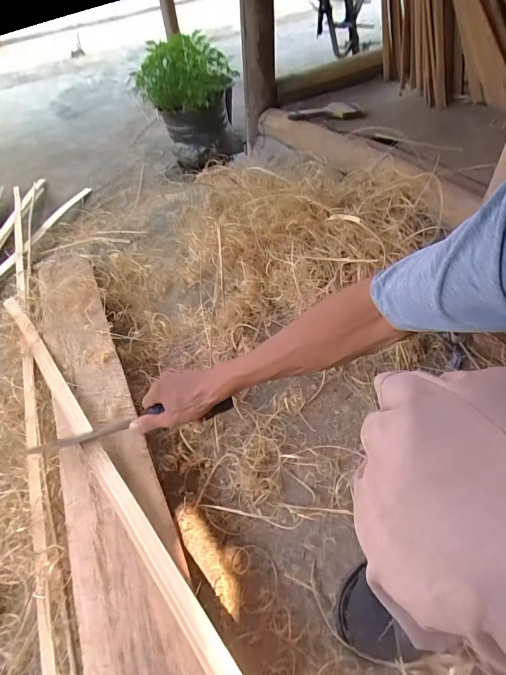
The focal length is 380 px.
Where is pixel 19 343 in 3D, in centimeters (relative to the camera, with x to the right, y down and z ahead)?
(-46.4, 1.2, 76.0)

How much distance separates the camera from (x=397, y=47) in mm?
1203

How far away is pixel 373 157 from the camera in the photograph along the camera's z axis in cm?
86.6

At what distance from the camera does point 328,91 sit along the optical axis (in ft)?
3.668

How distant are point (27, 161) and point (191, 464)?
1.488 m

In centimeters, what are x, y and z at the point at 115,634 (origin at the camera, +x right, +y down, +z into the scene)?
(-14.5, 31.4, 40.5)

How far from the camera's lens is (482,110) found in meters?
1.030

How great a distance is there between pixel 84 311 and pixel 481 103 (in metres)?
1.164

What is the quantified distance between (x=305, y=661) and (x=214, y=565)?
0.509 feet

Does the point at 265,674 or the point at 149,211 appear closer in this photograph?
the point at 265,674

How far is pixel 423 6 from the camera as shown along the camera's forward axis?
3.571 feet

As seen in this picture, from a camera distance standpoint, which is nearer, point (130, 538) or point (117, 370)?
point (130, 538)

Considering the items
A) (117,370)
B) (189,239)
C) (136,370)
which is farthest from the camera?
(189,239)

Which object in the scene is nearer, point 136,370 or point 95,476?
point 95,476

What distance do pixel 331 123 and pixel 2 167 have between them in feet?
4.093

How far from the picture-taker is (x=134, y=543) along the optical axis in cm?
46.1

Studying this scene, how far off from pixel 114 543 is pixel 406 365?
55.3 cm

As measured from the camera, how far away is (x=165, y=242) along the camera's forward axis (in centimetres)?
103.1

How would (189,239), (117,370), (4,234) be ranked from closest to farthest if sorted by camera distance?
(117,370) → (189,239) → (4,234)

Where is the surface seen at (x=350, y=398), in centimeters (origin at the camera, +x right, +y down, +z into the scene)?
(17.4, 10.8, 68.5)

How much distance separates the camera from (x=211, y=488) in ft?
1.966

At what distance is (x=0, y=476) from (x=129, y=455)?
241mm

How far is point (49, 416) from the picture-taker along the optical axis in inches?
25.53
